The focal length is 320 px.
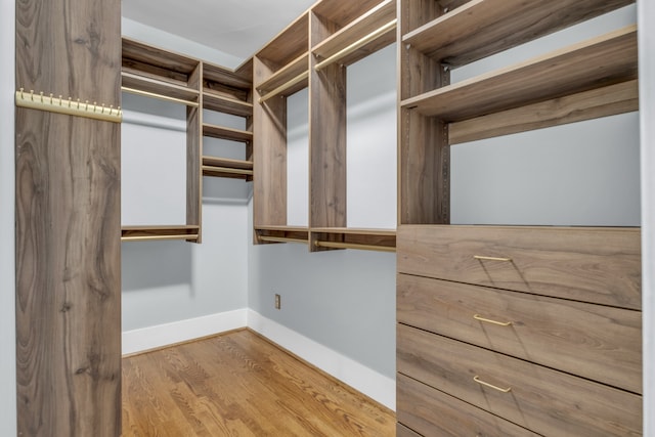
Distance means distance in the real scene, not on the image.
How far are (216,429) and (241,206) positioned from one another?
185 centimetres

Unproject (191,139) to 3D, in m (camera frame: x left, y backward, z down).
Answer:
(1.09, -2.59, -0.63)

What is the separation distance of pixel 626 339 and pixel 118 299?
4.97 feet

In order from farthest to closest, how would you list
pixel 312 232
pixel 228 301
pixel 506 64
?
pixel 228 301 > pixel 312 232 > pixel 506 64

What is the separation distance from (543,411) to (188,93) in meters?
2.72

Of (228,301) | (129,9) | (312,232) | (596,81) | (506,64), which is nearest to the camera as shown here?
(596,81)

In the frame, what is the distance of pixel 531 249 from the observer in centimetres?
92

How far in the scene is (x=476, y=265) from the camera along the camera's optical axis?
3.42 feet

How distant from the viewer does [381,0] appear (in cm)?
178

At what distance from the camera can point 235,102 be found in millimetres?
2658

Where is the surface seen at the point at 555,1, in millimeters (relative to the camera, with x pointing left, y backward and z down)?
(-760, -1077, -724)

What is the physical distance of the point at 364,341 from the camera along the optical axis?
1.94 m

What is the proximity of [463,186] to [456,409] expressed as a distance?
0.92 meters

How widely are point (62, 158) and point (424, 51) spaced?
4.68 ft

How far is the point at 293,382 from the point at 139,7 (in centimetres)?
281

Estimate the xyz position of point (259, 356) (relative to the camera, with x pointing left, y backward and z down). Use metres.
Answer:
(0.52, -2.48, 1.06)

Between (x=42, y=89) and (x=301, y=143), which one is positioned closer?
(x=42, y=89)

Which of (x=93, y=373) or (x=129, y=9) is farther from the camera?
(x=129, y=9)

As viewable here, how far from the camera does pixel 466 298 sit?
3.52 feet

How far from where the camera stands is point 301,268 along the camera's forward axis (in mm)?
2473

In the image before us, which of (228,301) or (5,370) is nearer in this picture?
(5,370)

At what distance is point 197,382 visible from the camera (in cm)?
211

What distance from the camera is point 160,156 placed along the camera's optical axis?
8.52 feet
